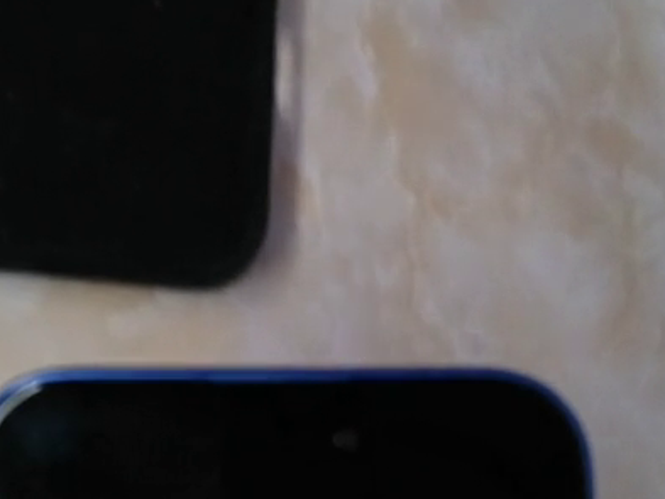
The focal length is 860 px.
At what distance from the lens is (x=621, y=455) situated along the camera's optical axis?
189 mm

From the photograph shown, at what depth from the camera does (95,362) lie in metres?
0.163

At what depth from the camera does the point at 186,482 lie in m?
0.090

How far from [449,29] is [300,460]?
152 mm

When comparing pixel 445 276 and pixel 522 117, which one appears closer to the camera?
pixel 445 276

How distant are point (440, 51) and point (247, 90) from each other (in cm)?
5.4

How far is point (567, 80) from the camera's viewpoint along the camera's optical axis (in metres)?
0.222

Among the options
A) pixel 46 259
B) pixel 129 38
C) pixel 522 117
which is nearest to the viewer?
pixel 46 259

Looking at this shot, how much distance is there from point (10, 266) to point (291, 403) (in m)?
0.090

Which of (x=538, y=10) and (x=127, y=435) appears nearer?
(x=127, y=435)

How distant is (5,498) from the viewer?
8.8 cm

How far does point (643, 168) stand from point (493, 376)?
144 mm

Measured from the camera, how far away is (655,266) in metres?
0.209

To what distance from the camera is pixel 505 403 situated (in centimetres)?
9.4

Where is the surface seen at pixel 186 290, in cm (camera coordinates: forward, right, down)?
(17.3, -2.9, 0.8)

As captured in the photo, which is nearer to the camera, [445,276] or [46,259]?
[46,259]

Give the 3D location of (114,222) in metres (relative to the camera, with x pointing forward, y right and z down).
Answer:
(0.170, -0.044, -0.006)

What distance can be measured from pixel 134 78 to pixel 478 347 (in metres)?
0.095

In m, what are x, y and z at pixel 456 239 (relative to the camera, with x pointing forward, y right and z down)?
(0.196, 0.028, -0.002)

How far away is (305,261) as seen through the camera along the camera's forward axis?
18.3 cm

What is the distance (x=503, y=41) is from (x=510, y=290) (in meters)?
0.068

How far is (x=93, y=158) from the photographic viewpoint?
174mm

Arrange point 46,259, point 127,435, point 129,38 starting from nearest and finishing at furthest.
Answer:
point 127,435, point 46,259, point 129,38
